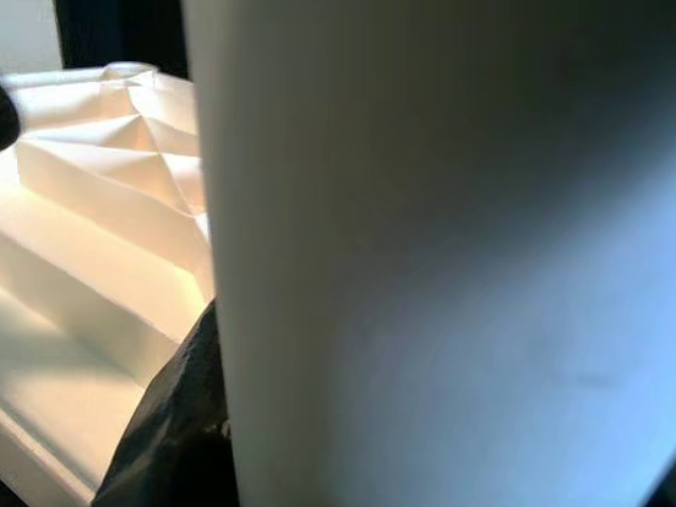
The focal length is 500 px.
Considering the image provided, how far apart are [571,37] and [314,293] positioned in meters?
0.036

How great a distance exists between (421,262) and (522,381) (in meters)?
0.019

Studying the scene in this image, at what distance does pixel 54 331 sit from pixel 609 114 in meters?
0.249

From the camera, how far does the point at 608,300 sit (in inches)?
2.15

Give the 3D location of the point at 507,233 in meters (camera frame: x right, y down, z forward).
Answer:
(0.018, -0.002, 0.052)

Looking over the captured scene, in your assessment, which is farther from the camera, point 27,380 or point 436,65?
point 27,380

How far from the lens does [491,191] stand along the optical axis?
0.165 feet

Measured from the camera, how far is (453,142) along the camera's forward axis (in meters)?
0.049

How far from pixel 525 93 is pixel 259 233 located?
0.105ft

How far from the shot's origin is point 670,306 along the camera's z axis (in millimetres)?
55

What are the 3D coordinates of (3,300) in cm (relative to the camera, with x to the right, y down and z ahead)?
(-16.8, 2.4, 24.6)

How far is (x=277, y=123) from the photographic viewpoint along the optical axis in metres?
0.052

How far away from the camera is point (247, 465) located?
0.062 meters

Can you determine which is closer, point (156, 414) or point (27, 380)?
point (156, 414)

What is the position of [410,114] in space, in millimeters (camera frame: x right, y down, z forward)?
(7, -14, 48)

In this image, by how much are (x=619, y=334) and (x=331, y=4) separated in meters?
0.047

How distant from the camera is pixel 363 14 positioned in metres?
0.046

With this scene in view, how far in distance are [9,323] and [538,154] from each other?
10.17 inches

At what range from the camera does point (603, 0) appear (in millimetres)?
44

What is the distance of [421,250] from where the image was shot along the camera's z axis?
53mm
